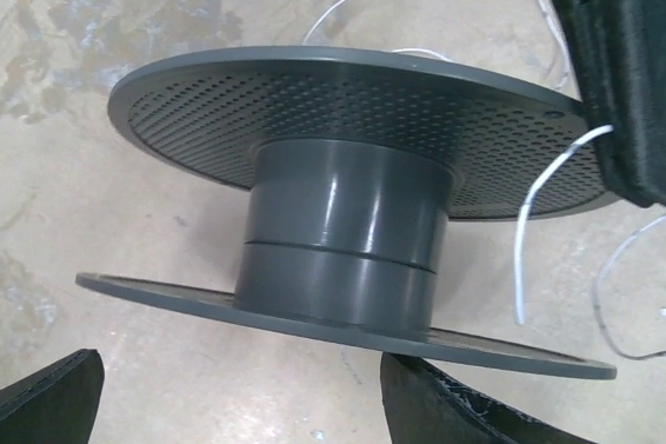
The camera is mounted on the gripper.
> Sideways distance, fingertips to the grey spool @ [379, 144], in centimeters? Just the number. Use signs: + is left.
-3.8
> After a 5cm push forward along its pointing axis, is the end effector still shy of the grey spool @ [379, 144]? (Y/N)
N.
